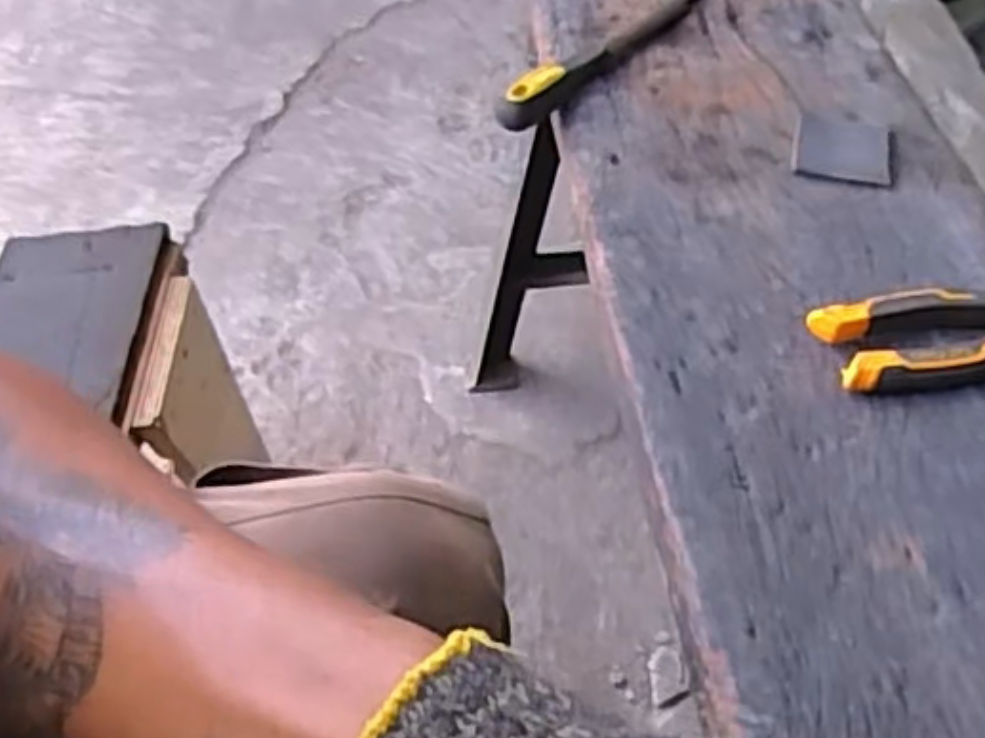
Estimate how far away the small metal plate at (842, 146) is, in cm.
70.9
